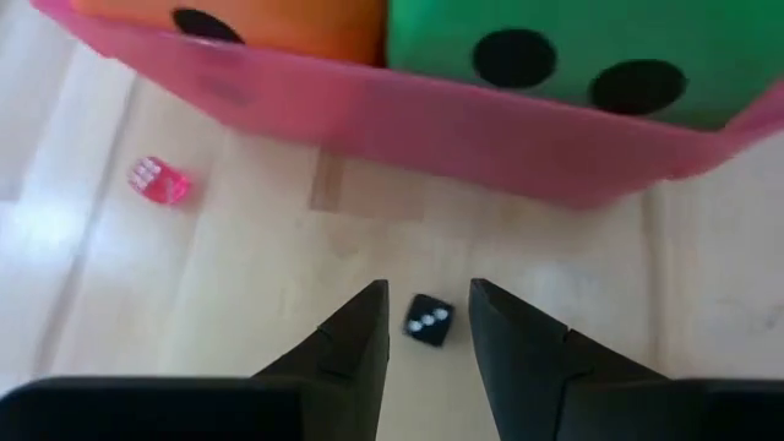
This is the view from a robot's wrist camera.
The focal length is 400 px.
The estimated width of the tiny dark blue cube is 13 mm.
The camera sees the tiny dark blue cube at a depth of 119 mm.
